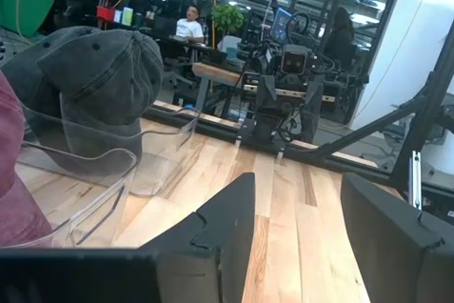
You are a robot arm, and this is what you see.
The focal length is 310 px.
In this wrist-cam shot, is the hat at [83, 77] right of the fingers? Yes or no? no
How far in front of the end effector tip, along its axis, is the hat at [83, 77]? About 289 mm, forward only.
